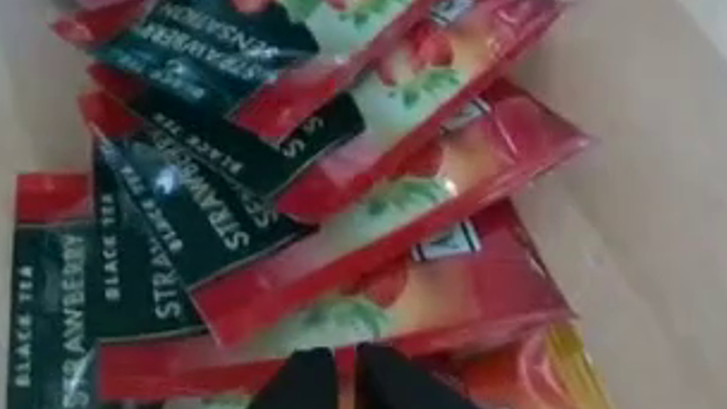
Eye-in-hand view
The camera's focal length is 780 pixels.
### In this picture, how far from the camera is the point at (x=701, y=130)?
6.6 in

### In this picture, how far from the camera is the point at (x=505, y=63)?
6.0 in

### In this picture, how far from the camera is the point at (x=333, y=13)?
6.0 in

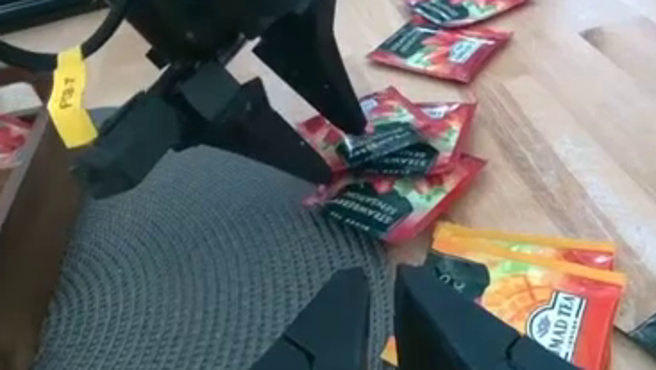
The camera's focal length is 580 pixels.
### In this picture, how far from the camera is the point at (x=13, y=267)?
10.1 in

### In this picture, how far from the camera is the point at (x=161, y=256)?
11.4 in

### In this picture, how far from the camera is the point at (x=528, y=349)?
2.8 in

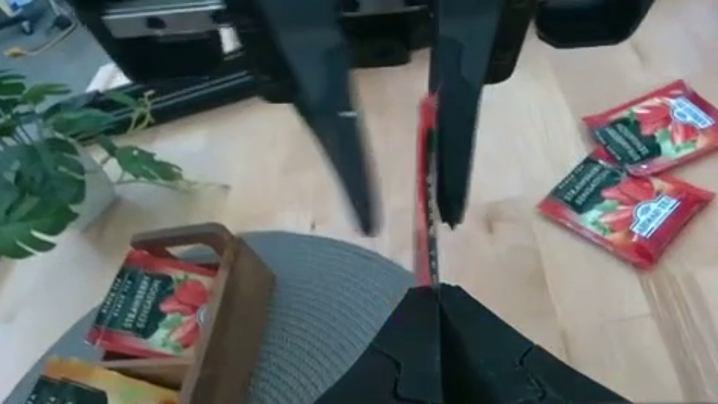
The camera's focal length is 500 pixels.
### In this picture, how far from the camera is the point at (x=217, y=205)?
16.9 in

### In this picture, how far from the camera is the point at (x=351, y=186)?
4.8 in

### In this picture, how far from the camera is the point at (x=705, y=124)?
11.9 in

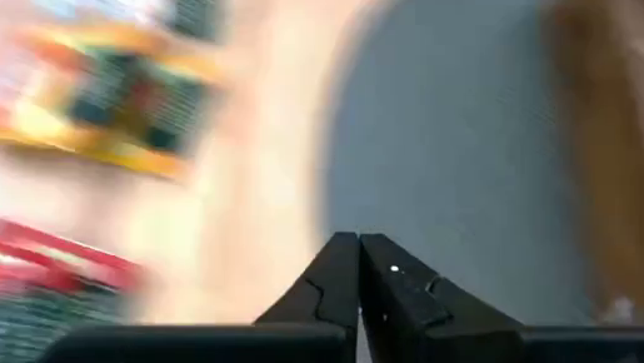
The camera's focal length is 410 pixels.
### In this picture, how far from the camera is the point at (x=489, y=125)?
7.5 in

### In this picture, how far from the camera is the point at (x=517, y=188)?
6.9 in

### In this picture, how far from the camera is the point at (x=78, y=30)?
8.4 in

